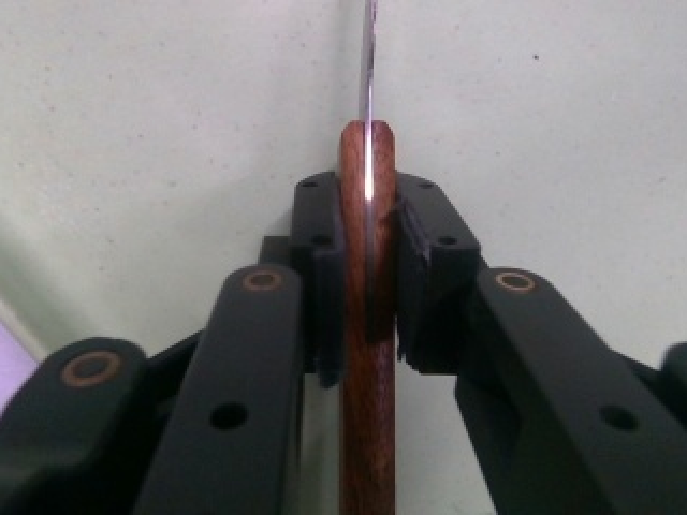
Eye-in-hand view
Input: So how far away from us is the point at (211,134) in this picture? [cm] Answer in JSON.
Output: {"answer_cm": 10.0}
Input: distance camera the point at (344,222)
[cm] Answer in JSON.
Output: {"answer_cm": 8.8}
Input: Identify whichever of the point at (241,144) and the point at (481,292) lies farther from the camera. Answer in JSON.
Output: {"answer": "point at (241,144)"}
